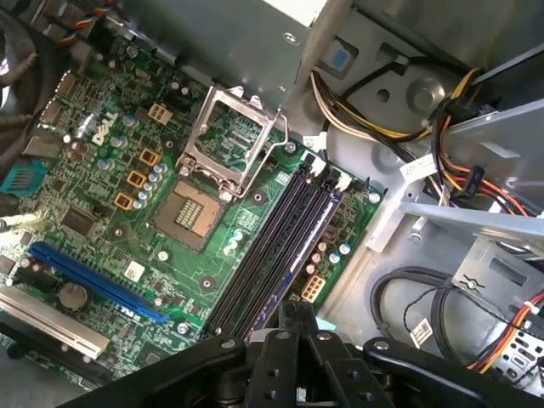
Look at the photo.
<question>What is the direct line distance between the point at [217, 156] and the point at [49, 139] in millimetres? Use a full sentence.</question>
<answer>The distance separating the point at [217, 156] and the point at [49, 139] is roughly 117 millimetres.</answer>
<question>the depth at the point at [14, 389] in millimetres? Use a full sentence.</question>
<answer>The point at [14, 389] sits 230 millimetres from the camera.</answer>
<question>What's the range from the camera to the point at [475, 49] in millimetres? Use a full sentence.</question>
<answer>The camera sees the point at [475, 49] at a depth of 211 millimetres.</answer>
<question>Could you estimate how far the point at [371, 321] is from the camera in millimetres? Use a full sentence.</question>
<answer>Along the camera's viewing axis, the point at [371, 321] is 268 millimetres out.</answer>
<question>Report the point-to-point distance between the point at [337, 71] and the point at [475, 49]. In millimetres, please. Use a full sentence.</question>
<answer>The segment joining the point at [337, 71] and the point at [475, 49] has a length of 89 millimetres.</answer>
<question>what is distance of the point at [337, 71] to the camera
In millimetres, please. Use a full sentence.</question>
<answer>The distance from the camera to the point at [337, 71] is 250 millimetres.</answer>
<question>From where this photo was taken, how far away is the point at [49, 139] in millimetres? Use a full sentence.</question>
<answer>Along the camera's viewing axis, the point at [49, 139] is 232 millimetres out.</answer>
